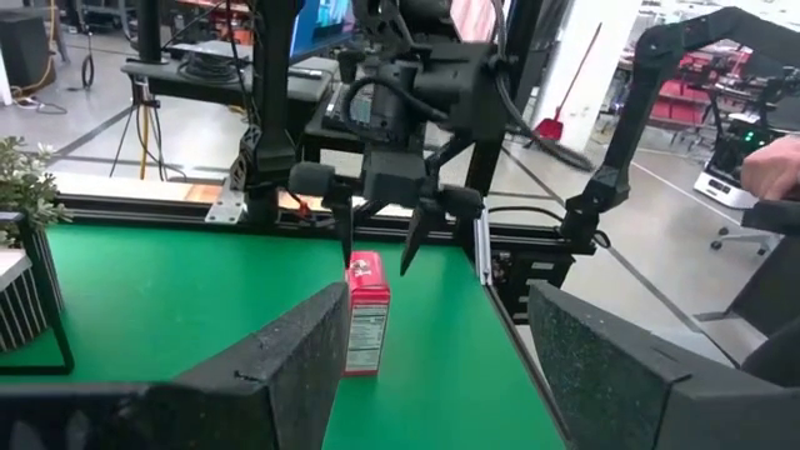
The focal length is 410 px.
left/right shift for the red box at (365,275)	50 mm left
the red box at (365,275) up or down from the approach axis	down
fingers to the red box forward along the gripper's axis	281 mm
